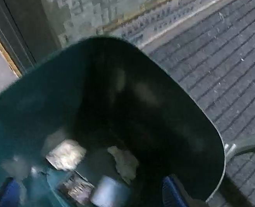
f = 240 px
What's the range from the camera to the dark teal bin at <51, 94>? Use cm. 30.2cm.
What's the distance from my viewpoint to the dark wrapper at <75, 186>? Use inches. 17.1in.
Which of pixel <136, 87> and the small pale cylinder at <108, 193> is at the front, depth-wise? Pixel <136, 87>.
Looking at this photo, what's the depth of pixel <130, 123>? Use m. 0.403m.
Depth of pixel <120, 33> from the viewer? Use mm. 482mm.
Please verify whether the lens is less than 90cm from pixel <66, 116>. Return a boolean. True
